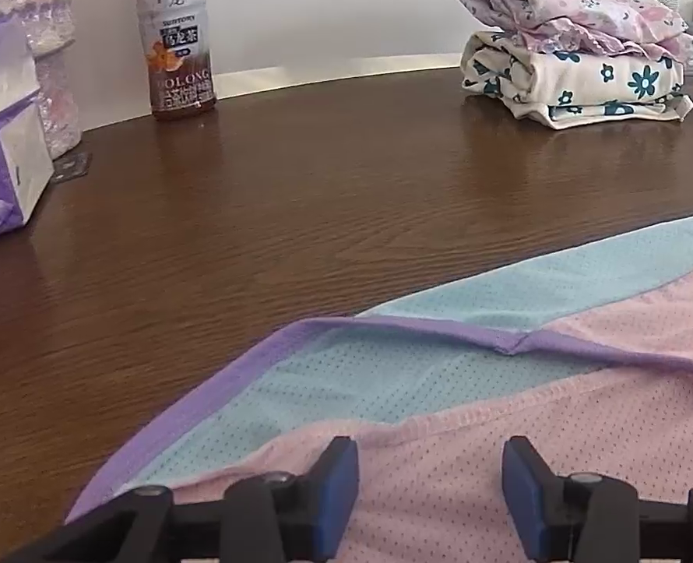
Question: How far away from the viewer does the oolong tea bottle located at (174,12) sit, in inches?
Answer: Its depth is about 17.9 in.

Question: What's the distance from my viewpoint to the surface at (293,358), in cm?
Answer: About 21.0 cm.

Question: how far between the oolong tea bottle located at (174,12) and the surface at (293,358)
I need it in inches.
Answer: Approximately 15.1 in.

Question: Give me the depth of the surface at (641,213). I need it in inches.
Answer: Somewhere near 11.7 in.

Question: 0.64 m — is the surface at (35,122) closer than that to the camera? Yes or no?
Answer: Yes.

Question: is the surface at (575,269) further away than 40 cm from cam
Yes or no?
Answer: No.

